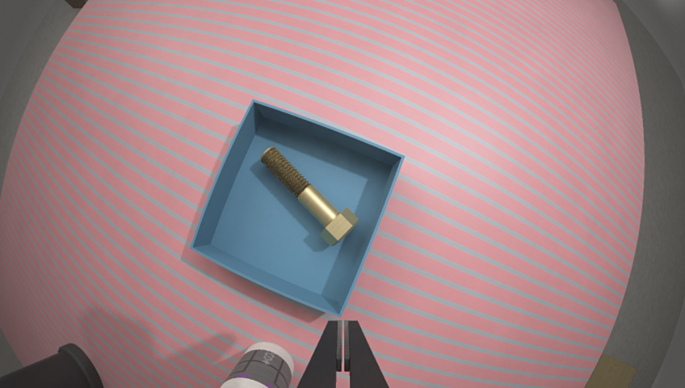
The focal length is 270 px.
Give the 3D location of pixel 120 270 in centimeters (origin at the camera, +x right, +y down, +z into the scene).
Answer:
(-22.8, 7.8, 19.8)

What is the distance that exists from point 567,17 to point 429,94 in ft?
1.142

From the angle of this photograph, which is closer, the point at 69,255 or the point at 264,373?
the point at 264,373

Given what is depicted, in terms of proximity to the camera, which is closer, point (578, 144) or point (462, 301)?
point (462, 301)

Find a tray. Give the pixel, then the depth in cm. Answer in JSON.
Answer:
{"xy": [278, 225], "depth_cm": 20.5}

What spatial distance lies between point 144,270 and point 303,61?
0.827 feet

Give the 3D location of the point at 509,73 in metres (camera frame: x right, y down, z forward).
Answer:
(0.183, -0.132, 0.230)

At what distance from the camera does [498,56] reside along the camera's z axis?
23.2 centimetres

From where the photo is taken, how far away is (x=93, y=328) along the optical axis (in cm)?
18.7

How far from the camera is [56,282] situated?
19.0 centimetres

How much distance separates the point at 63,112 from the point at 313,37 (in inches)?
14.65

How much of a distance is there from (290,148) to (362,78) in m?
0.090

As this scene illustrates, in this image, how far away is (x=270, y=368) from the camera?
15.9 cm

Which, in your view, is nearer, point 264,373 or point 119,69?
point 264,373

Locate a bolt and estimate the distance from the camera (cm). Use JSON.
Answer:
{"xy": [310, 198], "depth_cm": 18.7}

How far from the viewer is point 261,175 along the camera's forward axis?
0.208 metres

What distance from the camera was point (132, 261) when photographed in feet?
0.654

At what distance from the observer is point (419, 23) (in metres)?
0.232

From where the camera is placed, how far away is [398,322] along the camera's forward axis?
0.661ft
